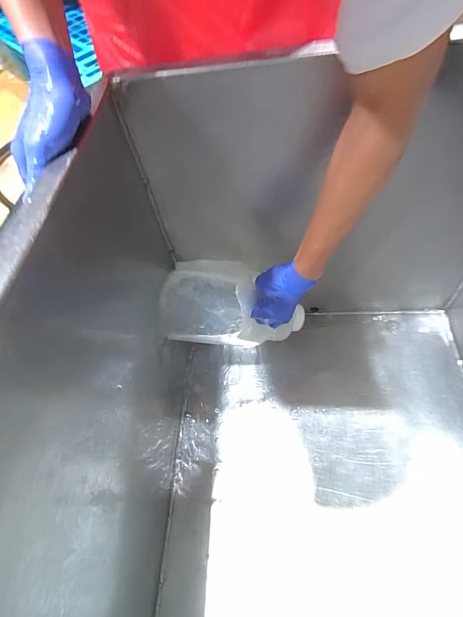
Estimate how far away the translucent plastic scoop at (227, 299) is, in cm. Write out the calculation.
Opposite edges: (159, 298), (304, 312)
Real size ≈ 27.8 cm
Size in the image = √((304 − 159)² + (312 − 298)²) = 146 px
Focal length ≈ 330 px
Depth = focal length × real size ÷ size in the image = 330 × 27.8 ÷ 146 = 62.8 cm
